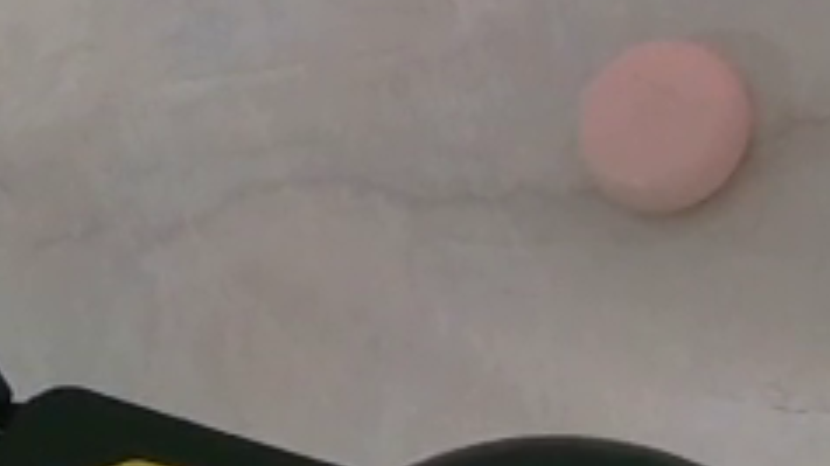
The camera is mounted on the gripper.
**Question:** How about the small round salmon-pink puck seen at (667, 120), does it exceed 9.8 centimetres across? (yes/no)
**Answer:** No

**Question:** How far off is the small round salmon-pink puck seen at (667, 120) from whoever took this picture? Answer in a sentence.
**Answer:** The z-distance from the camera to the small round salmon-pink puck seen at (667, 120) is 0.377 metres.

